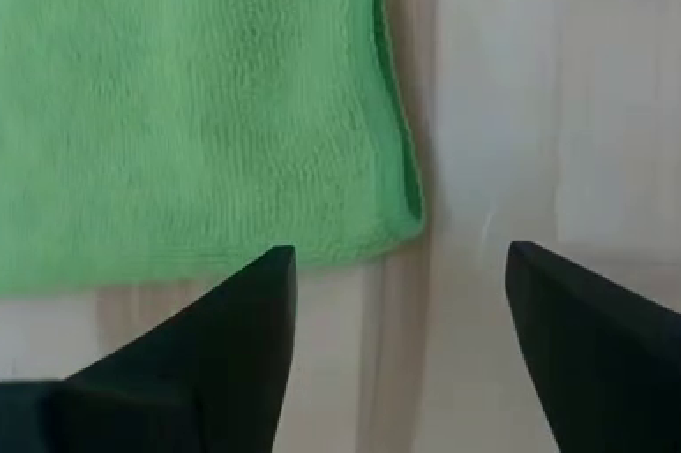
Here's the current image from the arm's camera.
Is the separation between the green towel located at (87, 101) and the tool tip below 200 millimeters? (yes/no)
Yes

